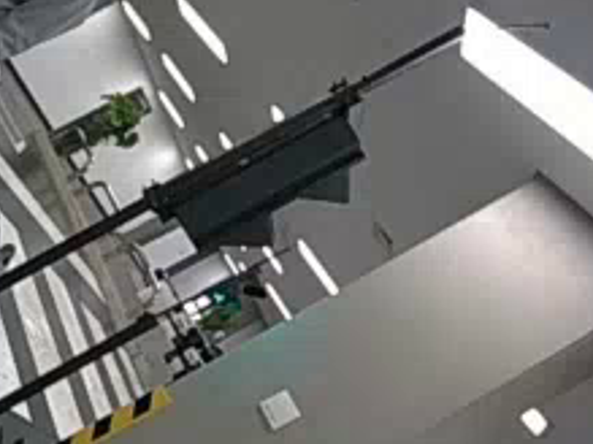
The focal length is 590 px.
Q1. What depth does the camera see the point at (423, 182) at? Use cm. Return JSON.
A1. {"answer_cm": 385.1}

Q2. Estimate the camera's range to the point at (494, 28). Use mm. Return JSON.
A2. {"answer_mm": 2466}

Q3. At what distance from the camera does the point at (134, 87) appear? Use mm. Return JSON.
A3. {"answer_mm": 7194}

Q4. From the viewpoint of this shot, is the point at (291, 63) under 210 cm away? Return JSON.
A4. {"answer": false}

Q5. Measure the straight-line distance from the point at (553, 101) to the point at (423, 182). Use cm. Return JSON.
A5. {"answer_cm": 147.7}

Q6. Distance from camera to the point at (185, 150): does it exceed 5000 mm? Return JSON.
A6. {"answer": true}

